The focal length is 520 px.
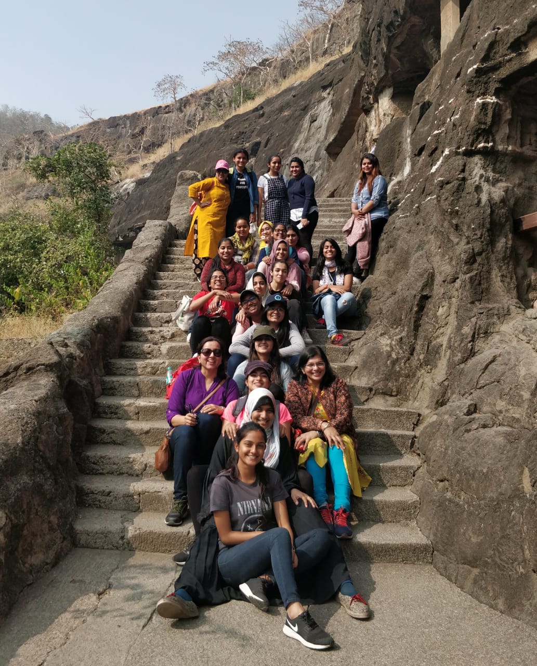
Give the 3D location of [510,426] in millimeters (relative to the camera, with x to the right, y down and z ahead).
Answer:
(1722, 668, 3688)

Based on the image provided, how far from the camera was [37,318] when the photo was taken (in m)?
8.31

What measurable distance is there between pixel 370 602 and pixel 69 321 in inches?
153

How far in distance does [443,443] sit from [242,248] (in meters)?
3.68

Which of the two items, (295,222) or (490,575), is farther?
(295,222)

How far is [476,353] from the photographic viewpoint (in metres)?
4.61

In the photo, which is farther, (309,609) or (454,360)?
(454,360)

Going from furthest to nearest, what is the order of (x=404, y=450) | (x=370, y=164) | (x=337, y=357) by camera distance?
(x=370, y=164), (x=337, y=357), (x=404, y=450)

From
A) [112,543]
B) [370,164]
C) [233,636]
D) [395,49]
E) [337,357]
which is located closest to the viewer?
[233,636]

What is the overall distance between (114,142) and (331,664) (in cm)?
5131

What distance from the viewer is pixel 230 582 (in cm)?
317

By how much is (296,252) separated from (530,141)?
2.69 meters

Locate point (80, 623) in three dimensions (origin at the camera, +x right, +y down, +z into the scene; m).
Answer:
(-1.08, 1.67, 2.98)

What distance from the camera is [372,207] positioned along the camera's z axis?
6.45 meters

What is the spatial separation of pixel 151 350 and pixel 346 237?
2.97 m

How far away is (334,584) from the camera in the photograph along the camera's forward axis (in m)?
3.21

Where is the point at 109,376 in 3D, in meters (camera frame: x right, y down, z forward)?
(-1.64, 0.45, 5.32)

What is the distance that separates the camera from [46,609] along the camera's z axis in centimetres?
312

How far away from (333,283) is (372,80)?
27.7 feet

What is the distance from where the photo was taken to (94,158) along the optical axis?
1452 centimetres

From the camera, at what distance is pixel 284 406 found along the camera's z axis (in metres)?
3.97

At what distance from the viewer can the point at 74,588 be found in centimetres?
332

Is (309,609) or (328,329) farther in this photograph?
(328,329)
